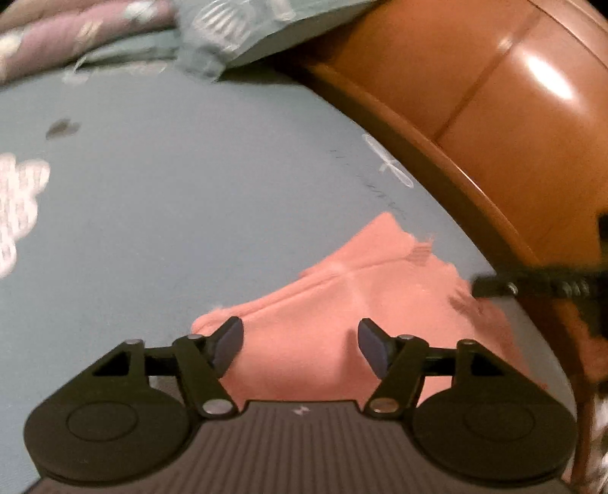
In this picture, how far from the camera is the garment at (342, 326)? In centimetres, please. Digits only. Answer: 16.8
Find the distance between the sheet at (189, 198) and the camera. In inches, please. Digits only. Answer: 7.5
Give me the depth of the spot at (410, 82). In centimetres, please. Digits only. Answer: 36.4
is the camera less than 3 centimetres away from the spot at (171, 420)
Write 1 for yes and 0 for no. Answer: 0
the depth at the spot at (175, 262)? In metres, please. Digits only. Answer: 0.156
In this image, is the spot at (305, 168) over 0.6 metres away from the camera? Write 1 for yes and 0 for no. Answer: 0
